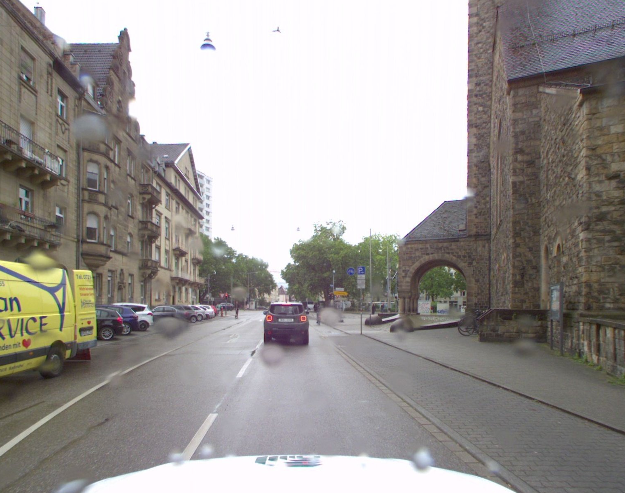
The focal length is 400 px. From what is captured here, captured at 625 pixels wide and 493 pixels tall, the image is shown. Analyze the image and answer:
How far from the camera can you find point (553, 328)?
12.6 meters

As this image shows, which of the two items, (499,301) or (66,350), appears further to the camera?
(499,301)

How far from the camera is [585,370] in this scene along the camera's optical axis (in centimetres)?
860

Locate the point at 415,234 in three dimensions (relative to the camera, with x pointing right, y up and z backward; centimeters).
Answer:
(863, 80, -3552)

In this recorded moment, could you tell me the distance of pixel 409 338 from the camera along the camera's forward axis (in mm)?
17211

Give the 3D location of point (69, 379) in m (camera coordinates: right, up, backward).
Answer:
(-5.11, -2.73, -7.66)

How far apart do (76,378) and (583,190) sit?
13.1 m

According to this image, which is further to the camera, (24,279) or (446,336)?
(446,336)

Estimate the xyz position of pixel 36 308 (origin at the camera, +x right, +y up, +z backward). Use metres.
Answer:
(-5.66, -1.25, -7.63)

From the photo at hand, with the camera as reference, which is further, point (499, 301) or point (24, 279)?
point (499, 301)

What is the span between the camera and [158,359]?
34.6 feet

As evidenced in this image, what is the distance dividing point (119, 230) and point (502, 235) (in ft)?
93.3

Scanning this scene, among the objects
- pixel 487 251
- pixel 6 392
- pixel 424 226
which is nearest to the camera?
pixel 6 392

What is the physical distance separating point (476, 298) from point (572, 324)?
22143 millimetres

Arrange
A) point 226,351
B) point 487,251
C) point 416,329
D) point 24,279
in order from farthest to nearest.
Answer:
point 487,251
point 416,329
point 226,351
point 24,279

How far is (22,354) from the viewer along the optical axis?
6980 mm

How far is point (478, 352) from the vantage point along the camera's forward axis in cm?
1188

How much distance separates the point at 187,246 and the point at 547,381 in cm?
5452

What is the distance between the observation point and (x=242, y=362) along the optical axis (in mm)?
10275

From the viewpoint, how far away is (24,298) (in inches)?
289

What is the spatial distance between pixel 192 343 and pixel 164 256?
109 ft

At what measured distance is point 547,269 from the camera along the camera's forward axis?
54.8 ft

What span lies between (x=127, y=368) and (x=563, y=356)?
11.2 meters
